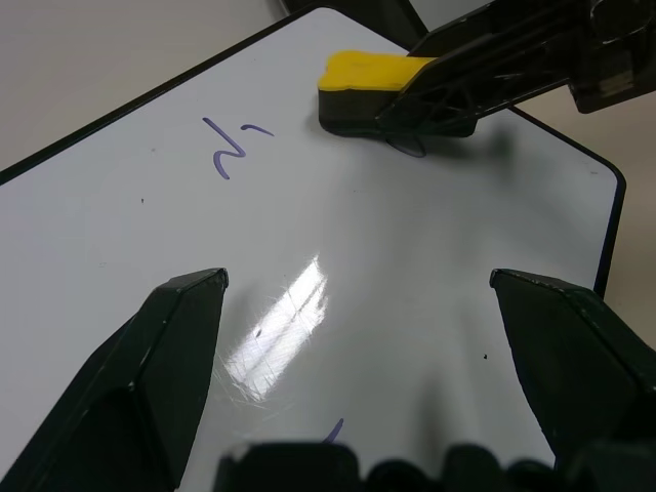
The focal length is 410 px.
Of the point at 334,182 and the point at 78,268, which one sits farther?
the point at 334,182

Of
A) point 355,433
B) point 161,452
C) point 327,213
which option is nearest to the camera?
point 161,452

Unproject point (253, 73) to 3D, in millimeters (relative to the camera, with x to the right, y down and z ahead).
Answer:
(-35, -82, 188)

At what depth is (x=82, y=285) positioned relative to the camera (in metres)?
0.12

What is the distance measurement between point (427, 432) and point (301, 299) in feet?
0.18

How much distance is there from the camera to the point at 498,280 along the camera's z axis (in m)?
0.10

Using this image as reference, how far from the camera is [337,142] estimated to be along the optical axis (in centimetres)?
17.9

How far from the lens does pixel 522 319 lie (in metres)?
0.09

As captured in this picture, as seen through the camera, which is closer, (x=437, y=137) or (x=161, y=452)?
(x=161, y=452)

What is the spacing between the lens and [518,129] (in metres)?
0.21

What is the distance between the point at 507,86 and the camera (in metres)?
0.14

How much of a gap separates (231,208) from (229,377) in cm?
6.1

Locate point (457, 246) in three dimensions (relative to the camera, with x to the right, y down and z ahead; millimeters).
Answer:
(51, -1, 161)

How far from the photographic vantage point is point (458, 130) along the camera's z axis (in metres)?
0.17

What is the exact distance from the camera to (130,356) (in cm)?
6.3

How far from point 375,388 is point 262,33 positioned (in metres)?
0.18

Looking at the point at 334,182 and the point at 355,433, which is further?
the point at 334,182

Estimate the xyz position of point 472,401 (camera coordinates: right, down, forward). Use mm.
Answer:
(44, 47, 124)

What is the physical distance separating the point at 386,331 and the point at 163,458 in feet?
0.27

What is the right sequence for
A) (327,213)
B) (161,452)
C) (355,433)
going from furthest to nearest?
1. (327,213)
2. (355,433)
3. (161,452)

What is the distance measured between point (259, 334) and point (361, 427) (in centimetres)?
4.0

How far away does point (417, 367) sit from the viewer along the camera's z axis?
0.13 m

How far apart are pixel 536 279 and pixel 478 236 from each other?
0.08m
